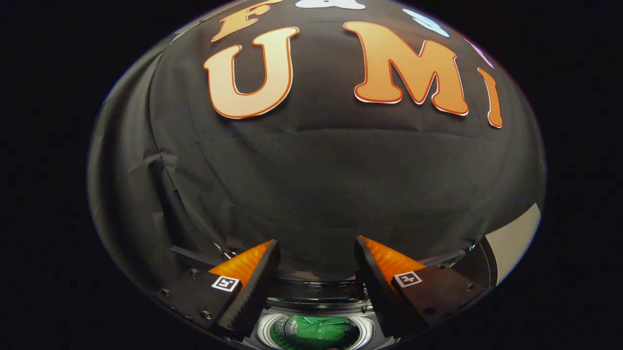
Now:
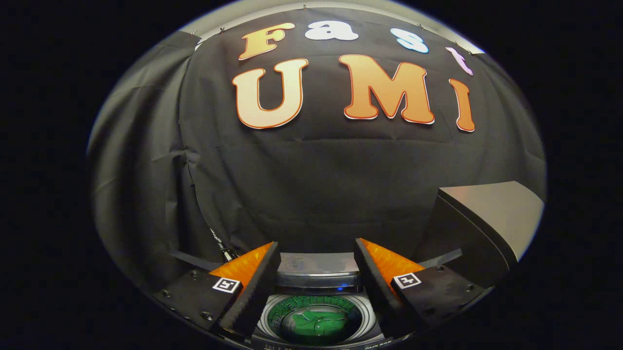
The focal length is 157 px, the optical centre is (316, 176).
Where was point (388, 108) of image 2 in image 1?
[416, 91]
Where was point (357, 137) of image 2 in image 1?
[373, 126]
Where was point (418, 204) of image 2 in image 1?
[435, 209]
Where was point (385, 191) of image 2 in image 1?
[402, 195]
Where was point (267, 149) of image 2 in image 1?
[251, 144]
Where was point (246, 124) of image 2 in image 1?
[222, 114]
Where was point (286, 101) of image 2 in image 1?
[270, 80]
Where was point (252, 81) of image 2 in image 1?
[226, 61]
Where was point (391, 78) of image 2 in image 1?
[417, 53]
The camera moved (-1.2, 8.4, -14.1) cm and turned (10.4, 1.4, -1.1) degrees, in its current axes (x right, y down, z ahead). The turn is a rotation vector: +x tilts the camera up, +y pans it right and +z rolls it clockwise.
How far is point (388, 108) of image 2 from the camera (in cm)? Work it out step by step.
In image 1: (416, 91)
Lens distortion: too large to triangulate
Estimated depth ≈ 45.7 cm
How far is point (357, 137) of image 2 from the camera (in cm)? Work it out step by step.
In image 1: (373, 126)
Lens distortion: too large to triangulate
Estimated depth ≈ 51.0 cm
